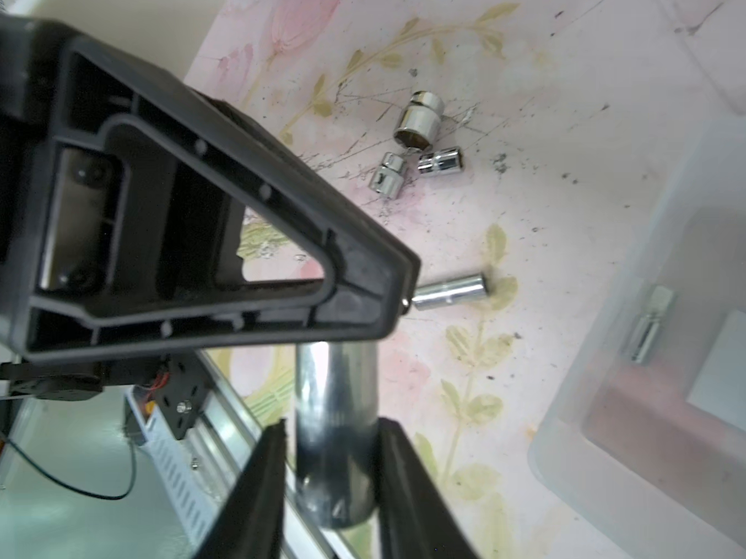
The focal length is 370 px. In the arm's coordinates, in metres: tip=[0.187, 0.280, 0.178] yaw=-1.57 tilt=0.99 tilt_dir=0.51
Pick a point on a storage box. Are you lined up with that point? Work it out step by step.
Storage box: at (634, 308)
Where the gripper would land if lowered vertically: (328, 442)
Gap right in the image ~ 0.076 m
Gap up in the image ~ 0.048 m
Image right, in the arm's axes = (cos(yaw), sin(yaw)) = (cos(-1.57), sin(-1.57)) = (0.001, -1.000)
Image up, in the arm's axes = (-sin(yaw), cos(yaw)) = (1.000, 0.001)
Move = gap right * image right + gap up * image up = 0.076 * (0.001, -1.000) + 0.048 * (1.000, 0.001) = (0.048, -0.076) m
New position = tip + move = (0.187, 0.280) + (0.048, -0.076) = (0.235, 0.204) m
Distance to move = sqrt(0.048**2 + (-0.076)**2) = 0.090 m
Lined up (within 0.02 m)? 0.090 >= 0.02, so no
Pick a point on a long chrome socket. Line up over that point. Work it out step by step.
Long chrome socket: at (334, 401)
Where the gripper would land if lowered vertically: (328, 442)
Gap right in the image ~ 0.012 m
Gap up in the image ~ 0.010 m
Image right, in the arm's axes = (cos(yaw), sin(yaw)) = (cos(-1.57), sin(-1.57)) = (0.001, -1.000)
Image up, in the arm's axes = (-sin(yaw), cos(yaw)) = (1.000, 0.001)
Move = gap right * image right + gap up * image up = 0.012 * (0.001, -1.000) + 0.010 * (1.000, 0.001) = (0.010, -0.012) m
New position = tip + move = (0.187, 0.280) + (0.010, -0.012) = (0.197, 0.268) m
Distance to move = sqrt(0.010**2 + (-0.012)**2) = 0.016 m
Lined up before the move (within 0.02 m)? 0.016 < 0.02, so yes
